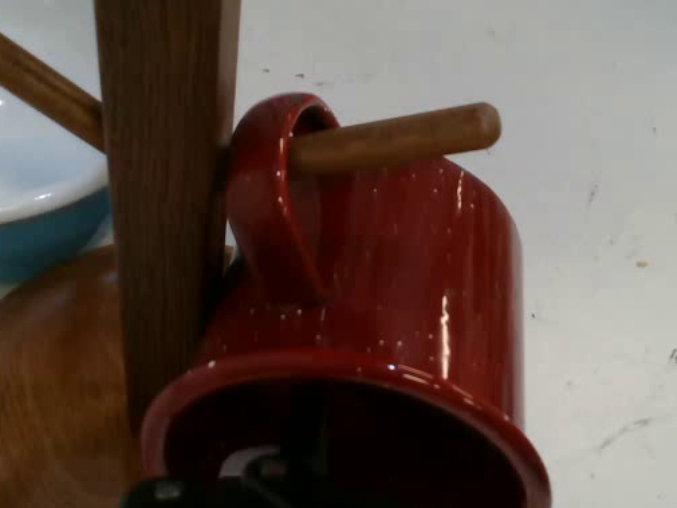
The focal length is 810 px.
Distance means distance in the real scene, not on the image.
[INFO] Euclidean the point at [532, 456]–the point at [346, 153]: 79mm
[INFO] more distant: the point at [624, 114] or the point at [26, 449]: the point at [624, 114]
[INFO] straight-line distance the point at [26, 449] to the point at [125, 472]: 33mm
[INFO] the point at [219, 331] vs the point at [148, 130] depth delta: 27mm
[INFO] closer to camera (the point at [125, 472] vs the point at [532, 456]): the point at [532, 456]
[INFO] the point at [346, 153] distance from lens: 166mm
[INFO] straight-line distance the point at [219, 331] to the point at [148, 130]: 52mm
